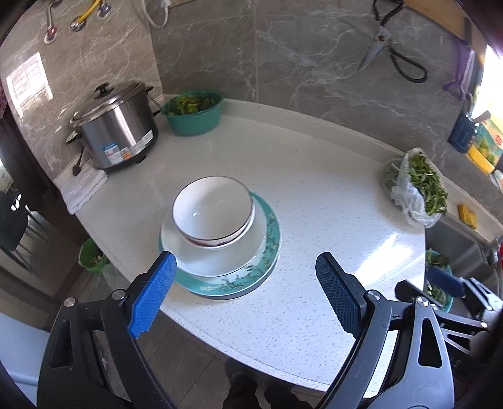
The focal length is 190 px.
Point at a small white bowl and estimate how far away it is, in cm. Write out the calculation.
Position in the image: (213, 210)
Opposite edges: (176, 227), (251, 197)
Apparent size = sqrt((251 - 176)^2 + (227 - 197)^2) = 81 px
Physical size ≈ 11.8 cm
Distance from the camera = focal length * physical size / apparent size = 190 * 11.8 / 81 = 27.7 cm
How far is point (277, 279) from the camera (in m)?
0.31
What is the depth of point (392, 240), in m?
0.34
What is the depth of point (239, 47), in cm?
41.7
